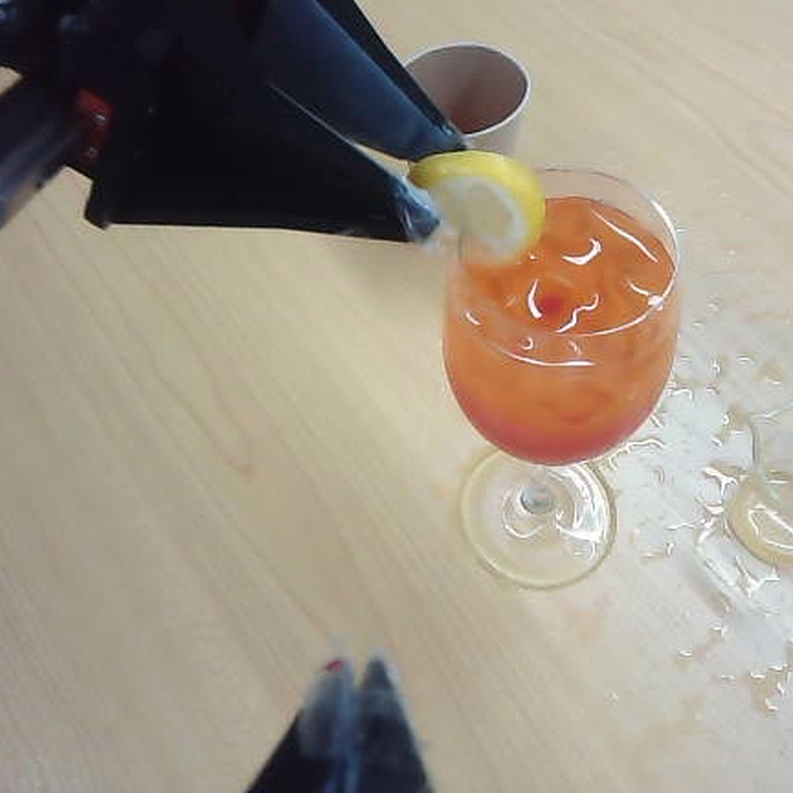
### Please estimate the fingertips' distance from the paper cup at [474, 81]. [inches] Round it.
17 inches

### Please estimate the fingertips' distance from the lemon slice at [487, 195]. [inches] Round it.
7 inches

